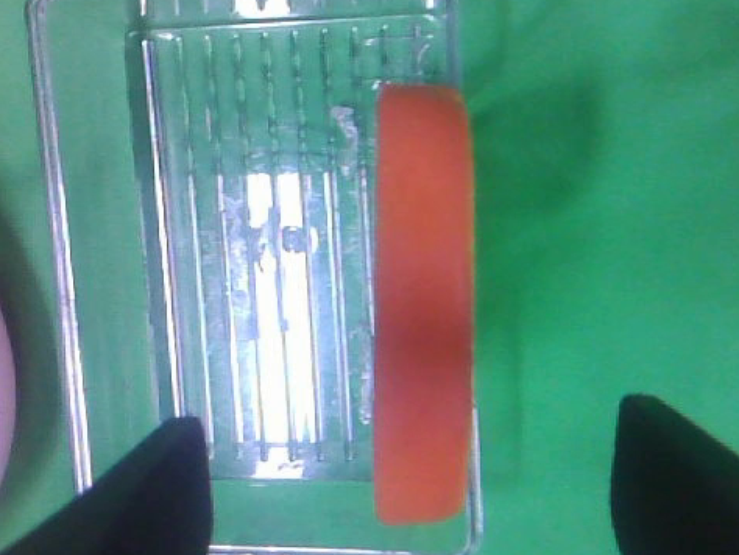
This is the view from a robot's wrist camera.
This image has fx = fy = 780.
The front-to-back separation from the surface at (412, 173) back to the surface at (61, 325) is 15 cm.
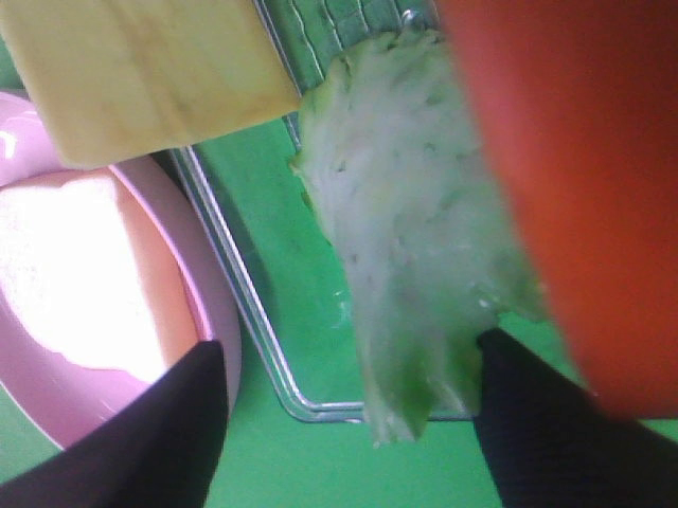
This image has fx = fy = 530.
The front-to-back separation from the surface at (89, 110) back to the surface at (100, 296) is 11 cm.
